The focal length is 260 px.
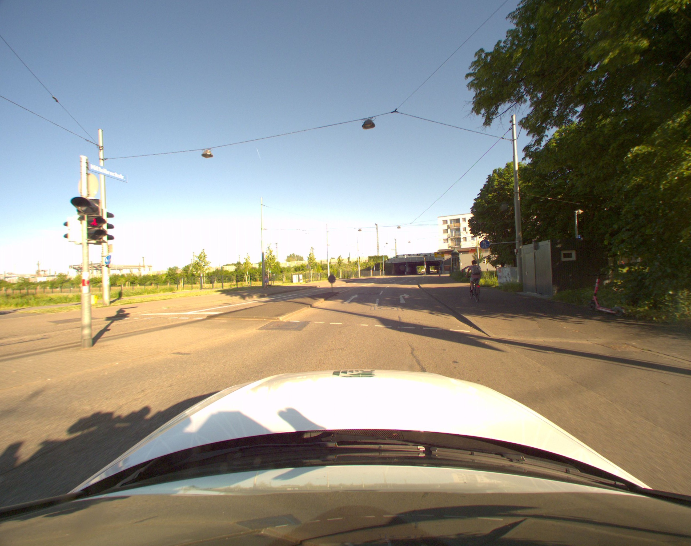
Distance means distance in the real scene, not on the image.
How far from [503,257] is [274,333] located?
104 ft

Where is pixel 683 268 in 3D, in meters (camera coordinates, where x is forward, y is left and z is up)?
(6.22, -8.02, 0.06)

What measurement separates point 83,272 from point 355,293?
15.9m

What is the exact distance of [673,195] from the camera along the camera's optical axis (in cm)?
626

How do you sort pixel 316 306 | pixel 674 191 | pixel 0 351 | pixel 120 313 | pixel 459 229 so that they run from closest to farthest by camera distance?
pixel 0 351
pixel 674 191
pixel 316 306
pixel 120 313
pixel 459 229

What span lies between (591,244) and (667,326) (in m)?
7.05

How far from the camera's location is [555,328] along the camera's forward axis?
6436 mm

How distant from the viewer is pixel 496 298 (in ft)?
40.9

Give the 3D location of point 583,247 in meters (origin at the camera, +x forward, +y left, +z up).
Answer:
(11.48, -10.36, 1.06)

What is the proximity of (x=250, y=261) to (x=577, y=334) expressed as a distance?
47.8 m

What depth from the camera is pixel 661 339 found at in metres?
5.24

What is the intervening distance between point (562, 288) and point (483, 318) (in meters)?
6.72

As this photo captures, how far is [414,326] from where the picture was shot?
7248 millimetres

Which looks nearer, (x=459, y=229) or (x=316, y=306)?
(x=316, y=306)

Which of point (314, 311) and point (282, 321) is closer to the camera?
point (282, 321)

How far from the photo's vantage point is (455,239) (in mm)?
77695

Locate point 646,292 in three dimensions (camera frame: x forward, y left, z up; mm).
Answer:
(7158, -8187, -567)

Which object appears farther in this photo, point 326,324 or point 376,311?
point 376,311

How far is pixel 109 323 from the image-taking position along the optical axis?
32.1 ft

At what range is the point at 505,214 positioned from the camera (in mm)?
29226

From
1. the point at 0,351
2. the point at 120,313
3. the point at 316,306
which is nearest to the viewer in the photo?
the point at 0,351

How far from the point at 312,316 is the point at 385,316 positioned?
2567 mm

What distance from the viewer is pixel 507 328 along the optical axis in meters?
6.66
